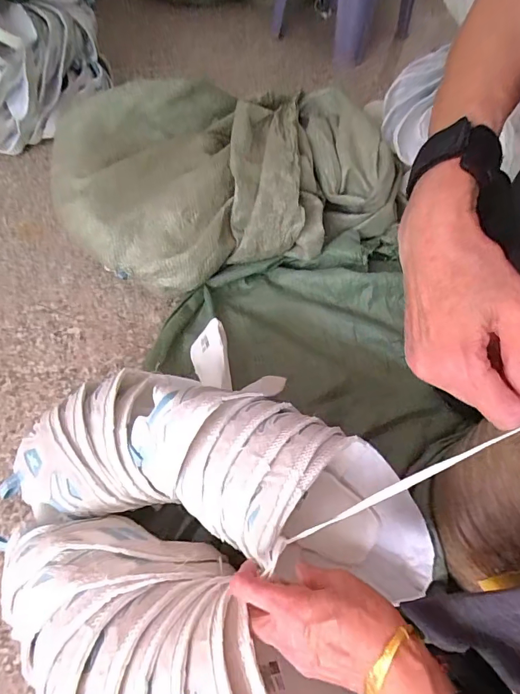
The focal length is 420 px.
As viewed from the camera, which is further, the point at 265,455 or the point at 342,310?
the point at 342,310

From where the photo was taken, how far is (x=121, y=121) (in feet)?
2.377

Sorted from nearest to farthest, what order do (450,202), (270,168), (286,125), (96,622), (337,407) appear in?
(450,202) → (96,622) → (337,407) → (270,168) → (286,125)

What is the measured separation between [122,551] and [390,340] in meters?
0.525

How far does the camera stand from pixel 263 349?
2.325 ft

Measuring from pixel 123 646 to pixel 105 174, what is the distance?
64.5 centimetres

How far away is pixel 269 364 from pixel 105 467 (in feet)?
1.023

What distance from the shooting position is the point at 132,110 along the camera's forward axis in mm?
726

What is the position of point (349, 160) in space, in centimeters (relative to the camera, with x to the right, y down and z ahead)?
(17.6, -36.8, 82.6)

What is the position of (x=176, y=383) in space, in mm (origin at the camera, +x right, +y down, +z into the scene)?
(-114, 50, 570)

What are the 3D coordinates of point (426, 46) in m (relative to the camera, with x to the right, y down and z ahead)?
(0.871, -1.569, 2.184)

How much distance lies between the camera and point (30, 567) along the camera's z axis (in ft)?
1.328

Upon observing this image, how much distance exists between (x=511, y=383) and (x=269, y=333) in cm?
50.0

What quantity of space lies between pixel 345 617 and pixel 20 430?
20.59 inches

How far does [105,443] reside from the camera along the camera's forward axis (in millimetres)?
463

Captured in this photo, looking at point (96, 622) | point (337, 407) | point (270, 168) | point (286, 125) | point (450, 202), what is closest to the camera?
point (450, 202)

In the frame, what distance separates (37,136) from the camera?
37.42 inches

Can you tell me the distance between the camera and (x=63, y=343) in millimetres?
701

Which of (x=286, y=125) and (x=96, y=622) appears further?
(x=286, y=125)

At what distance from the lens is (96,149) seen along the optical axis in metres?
0.707

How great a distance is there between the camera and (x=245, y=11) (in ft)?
7.119

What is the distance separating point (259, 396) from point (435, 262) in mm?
289

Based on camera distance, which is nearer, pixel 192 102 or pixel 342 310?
pixel 342 310
